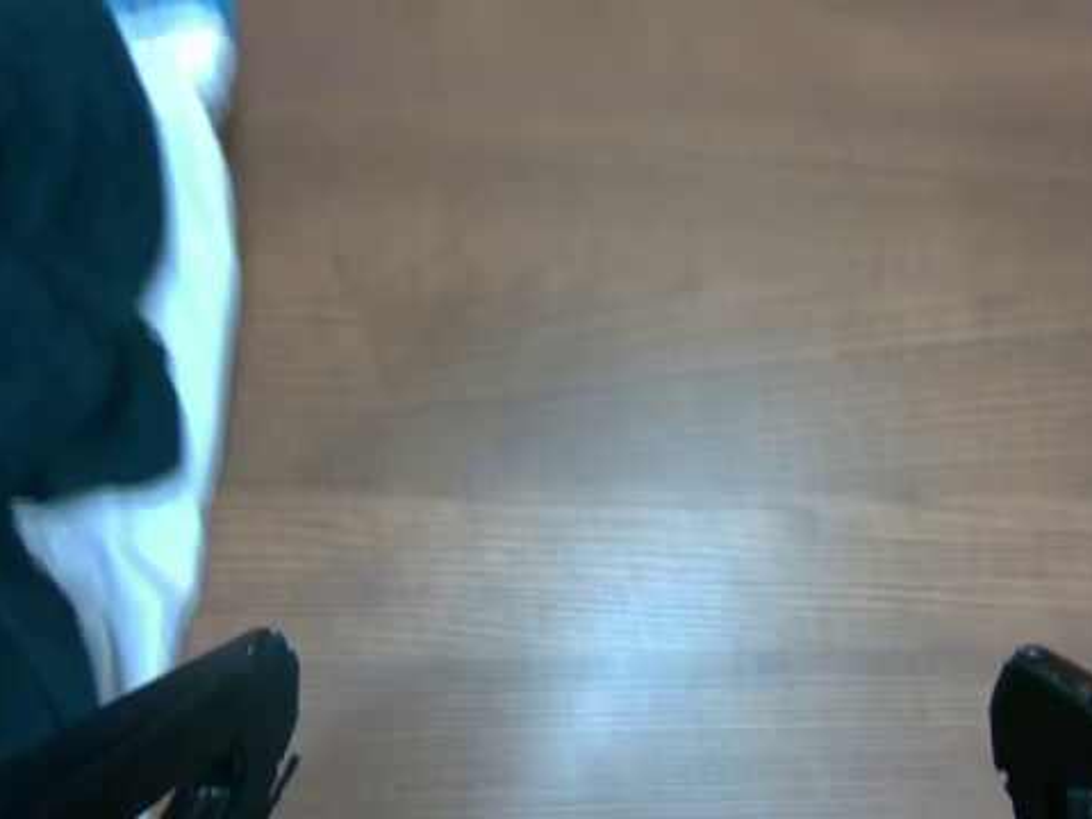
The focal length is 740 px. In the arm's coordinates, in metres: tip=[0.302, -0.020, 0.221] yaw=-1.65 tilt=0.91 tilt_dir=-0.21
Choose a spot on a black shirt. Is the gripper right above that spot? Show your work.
Black shirt: at (26, 296)
Spot straight below the gripper: (549, 733)
Gap right in the image ≈ -0.222 m
Gap up in the image ≈ 0.155 m
Image right, in the arm's axes = (cos(yaw), sin(yaw)) = (cos(-1.65), sin(-1.65)) = (-0.079, -0.997)
Image up, in the arm's axes = (-sin(yaw), cos(yaw)) = (0.997, -0.079)
Move = gap right × image right + gap up × image up = -0.222 × (-0.079, -0.997) + 0.155 × (0.997, -0.079) = (0.172, 0.209) m
New position = tip + move = (0.302, -0.020) + (0.172, 0.209) = (0.474, 0.189) m
Distance to move = √(0.172² + 0.209²) = 0.271 m
Lined up (within 0.02 m)? 0.271 ≥ 0.02, so no
